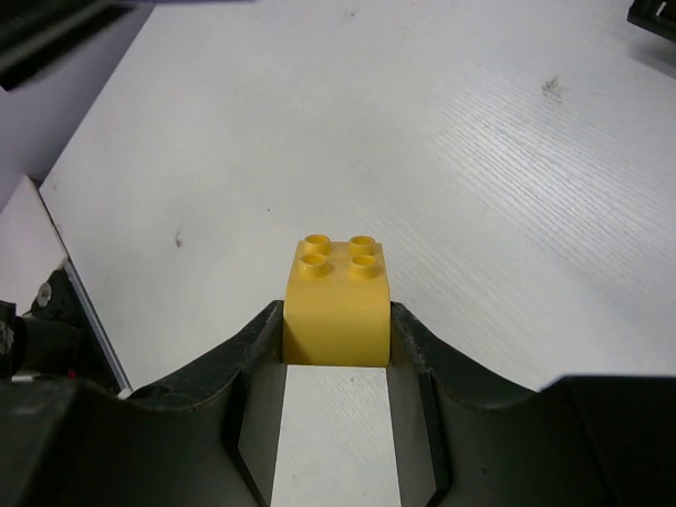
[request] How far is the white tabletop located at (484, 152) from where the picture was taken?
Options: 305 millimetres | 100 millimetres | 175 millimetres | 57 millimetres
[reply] 305 millimetres
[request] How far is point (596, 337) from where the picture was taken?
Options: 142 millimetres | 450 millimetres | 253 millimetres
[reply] 253 millimetres
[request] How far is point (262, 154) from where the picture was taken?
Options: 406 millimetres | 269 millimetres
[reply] 406 millimetres
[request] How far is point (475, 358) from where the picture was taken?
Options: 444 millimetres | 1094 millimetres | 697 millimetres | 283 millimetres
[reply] 283 millimetres
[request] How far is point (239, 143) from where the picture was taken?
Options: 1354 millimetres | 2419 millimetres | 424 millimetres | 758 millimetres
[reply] 424 millimetres
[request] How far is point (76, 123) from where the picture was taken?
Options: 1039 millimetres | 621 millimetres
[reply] 621 millimetres
